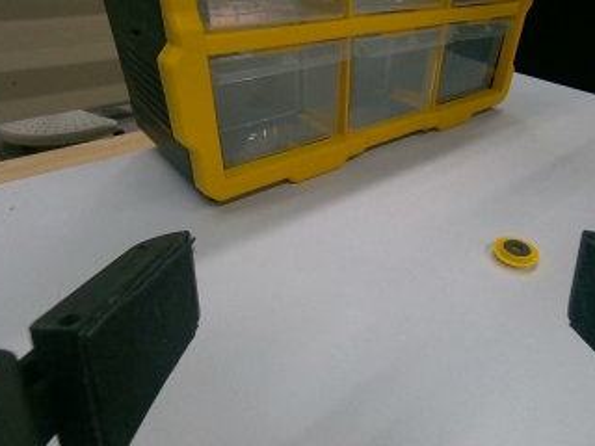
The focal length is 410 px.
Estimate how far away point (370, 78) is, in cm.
35.6
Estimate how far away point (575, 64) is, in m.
0.717
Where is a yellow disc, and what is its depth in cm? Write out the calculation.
Position in the image: (514, 249)
Endpoints: (493, 249), (539, 256)
Size in the image = √((539 − 493)² + (256 − 249)²) = 47 px
True size ≈ 3.0 cm
Depth = focal length × true size ÷ size in the image = 410 × 3.0 ÷ 47 = 26.2 cm
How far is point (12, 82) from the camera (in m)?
1.039
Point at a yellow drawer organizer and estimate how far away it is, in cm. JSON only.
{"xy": [276, 84], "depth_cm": 29.7}
